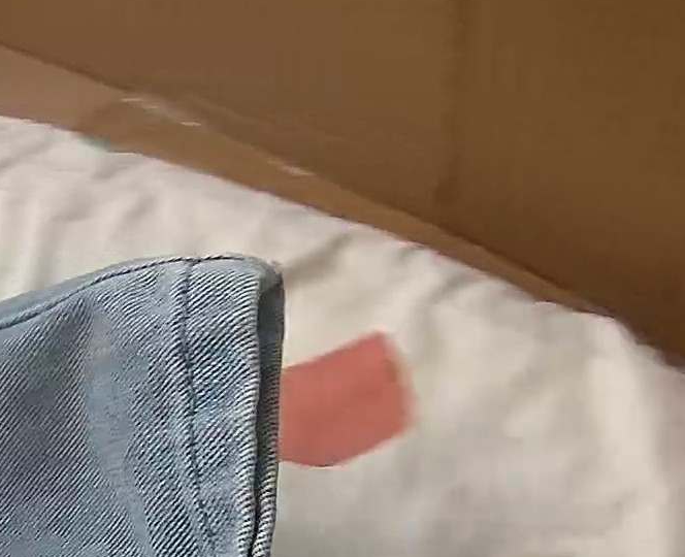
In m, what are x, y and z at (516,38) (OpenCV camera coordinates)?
(0.068, -0.095, 0.283)

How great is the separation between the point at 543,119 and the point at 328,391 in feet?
0.45

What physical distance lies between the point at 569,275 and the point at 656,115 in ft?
0.29

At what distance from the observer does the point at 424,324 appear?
29.7 cm

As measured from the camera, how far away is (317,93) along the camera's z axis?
366mm

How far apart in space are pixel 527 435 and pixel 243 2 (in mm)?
245

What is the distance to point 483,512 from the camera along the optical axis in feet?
0.79

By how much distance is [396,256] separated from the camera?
32.4cm

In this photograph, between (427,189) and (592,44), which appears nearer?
(592,44)

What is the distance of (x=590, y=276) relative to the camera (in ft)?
1.04

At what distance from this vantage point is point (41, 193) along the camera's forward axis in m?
0.34

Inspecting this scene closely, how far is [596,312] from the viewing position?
0.32 m

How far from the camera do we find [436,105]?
32.7cm

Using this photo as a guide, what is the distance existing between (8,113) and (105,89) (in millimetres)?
62

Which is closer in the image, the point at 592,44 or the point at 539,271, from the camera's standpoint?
the point at 592,44

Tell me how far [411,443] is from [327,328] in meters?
0.06

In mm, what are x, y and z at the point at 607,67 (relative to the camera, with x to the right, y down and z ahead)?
(98, -81, 264)

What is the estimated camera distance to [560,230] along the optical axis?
0.32 meters

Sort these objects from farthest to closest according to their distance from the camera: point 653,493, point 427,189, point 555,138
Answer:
point 427,189
point 555,138
point 653,493

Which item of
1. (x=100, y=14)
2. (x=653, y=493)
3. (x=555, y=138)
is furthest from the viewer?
(x=100, y=14)

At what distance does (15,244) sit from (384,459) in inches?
7.22

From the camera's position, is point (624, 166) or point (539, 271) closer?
point (624, 166)

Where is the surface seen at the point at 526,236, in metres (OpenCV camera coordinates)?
(0.080, -0.020, 0.330)
